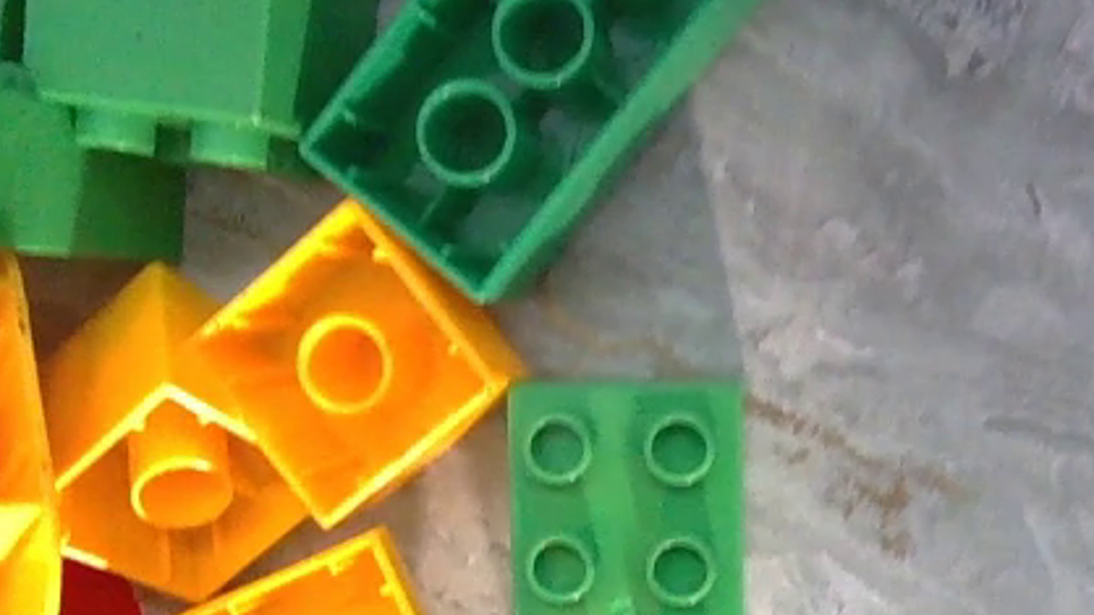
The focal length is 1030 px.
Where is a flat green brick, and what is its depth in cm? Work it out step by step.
Position in the image: (626, 603)
Opposite edges: (513, 613), (743, 609)
Apparent size = √((743 − 513)² + (613 − 609)²) = 230 px
Actual size ≈ 3.1 cm
Distance = focal length × actual size / apparent size = 1030 × 3.1 / 230 = 13.9 cm
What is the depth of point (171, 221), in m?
0.155
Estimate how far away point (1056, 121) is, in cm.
14.5
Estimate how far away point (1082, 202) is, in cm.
14.6
